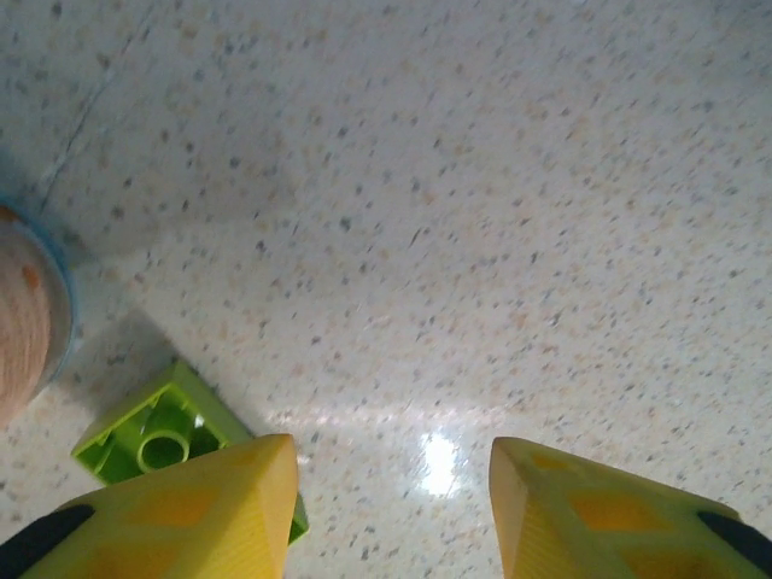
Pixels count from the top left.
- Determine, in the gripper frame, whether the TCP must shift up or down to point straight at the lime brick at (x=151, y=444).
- Down
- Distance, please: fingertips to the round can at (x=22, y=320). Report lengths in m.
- 0.09 m
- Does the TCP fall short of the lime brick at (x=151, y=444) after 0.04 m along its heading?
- Nope
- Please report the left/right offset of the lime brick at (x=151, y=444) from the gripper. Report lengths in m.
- Left: 0.07 m
